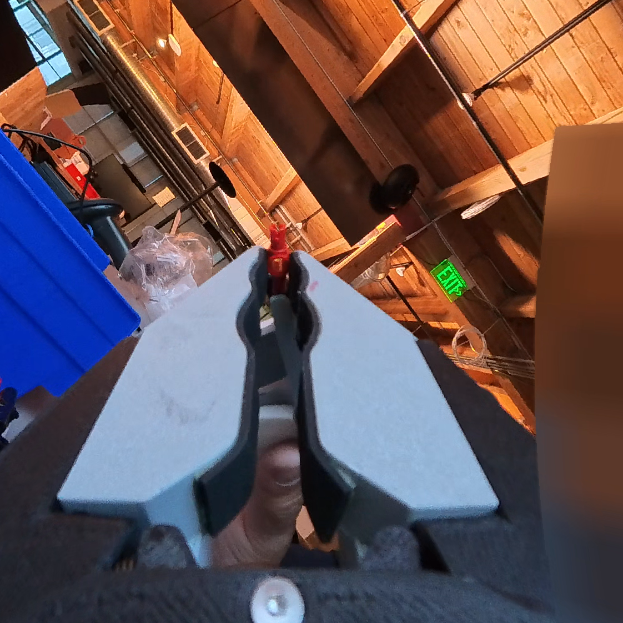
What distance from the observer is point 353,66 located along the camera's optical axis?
4216 mm

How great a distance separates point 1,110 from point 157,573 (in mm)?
918

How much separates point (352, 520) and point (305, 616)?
0.074 feet

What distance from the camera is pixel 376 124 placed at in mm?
4263

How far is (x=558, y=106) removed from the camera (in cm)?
299.6

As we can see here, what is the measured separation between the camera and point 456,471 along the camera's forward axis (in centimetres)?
7.1

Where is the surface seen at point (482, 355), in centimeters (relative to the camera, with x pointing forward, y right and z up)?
(464.5, 169.0, -43.8)

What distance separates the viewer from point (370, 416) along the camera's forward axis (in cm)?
7.9

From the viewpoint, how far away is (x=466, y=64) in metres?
3.314

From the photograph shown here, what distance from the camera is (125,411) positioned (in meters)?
0.077

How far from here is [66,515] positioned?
0.203ft

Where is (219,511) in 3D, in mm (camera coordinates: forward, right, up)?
(73, -15, -32)

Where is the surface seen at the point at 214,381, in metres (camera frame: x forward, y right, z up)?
(0.084, -0.019, -0.013)

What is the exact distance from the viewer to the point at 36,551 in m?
0.057
